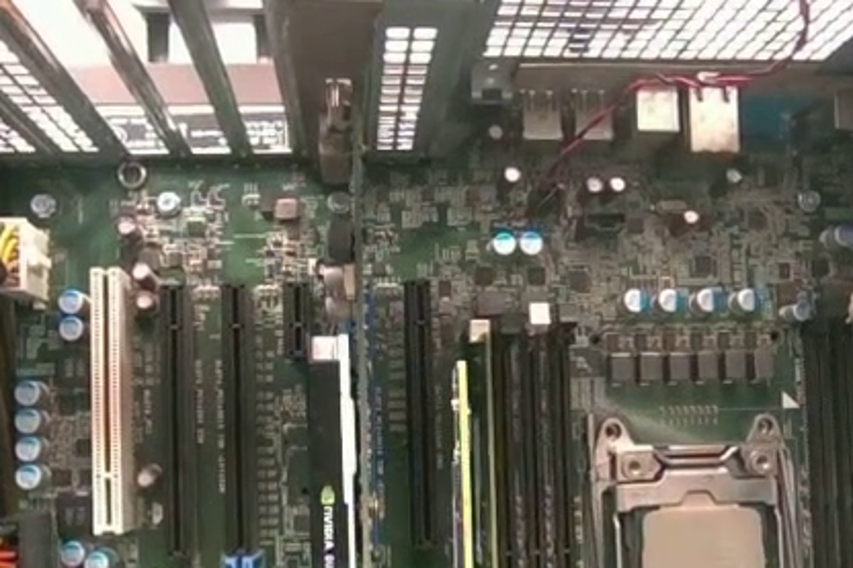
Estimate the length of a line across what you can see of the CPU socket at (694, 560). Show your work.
Physical span ≈ 7.6 cm
Endpoints: (588, 567), (801, 553)
Apparent span = sqrt((801 - 588)^2 + (567 - 553)^2) = 213 px
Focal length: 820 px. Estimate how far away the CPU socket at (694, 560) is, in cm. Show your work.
Depth = focal length * physical span / apparent span = 820 * 7.6 / 213 = 29.3 cm
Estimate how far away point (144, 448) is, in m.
0.272
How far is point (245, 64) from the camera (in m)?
0.209
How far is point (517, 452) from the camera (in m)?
0.280
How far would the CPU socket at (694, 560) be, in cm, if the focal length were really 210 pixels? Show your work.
Depth = focal length * physical span / apparent span = 210 * 7.6 / 213 = 7.5 cm
